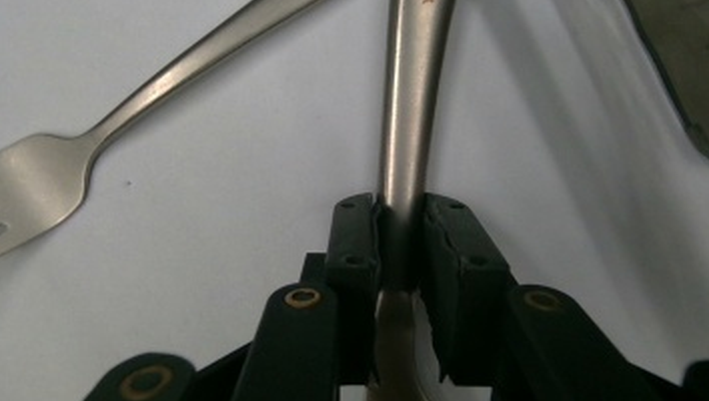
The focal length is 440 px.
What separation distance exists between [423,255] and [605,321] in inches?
2.18

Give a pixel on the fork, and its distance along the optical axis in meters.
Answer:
(53, 181), 0.109 meters

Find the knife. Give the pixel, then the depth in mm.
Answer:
(411,107), 85 mm

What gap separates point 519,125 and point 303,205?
5.7cm

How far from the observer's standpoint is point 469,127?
10.6cm

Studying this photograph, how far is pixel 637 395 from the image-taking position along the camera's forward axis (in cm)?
4.9

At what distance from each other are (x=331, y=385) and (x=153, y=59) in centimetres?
9.4

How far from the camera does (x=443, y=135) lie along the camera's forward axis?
107mm

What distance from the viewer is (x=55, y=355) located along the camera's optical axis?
11.2 centimetres

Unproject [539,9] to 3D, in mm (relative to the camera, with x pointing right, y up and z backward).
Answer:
(45, 46, -104)

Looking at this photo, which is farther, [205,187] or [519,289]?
[205,187]

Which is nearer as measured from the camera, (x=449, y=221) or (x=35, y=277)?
(x=449, y=221)

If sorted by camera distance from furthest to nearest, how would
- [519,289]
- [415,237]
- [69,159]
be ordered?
[69,159] > [415,237] > [519,289]

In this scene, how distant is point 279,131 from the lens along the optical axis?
10.8 centimetres

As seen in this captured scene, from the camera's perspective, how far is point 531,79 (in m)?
0.105

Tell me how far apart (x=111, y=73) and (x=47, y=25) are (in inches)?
0.80

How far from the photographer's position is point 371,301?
0.070 m

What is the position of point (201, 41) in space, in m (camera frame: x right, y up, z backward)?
(-0.038, 0.039, -0.106)

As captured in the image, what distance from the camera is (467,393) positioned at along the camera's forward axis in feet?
0.302
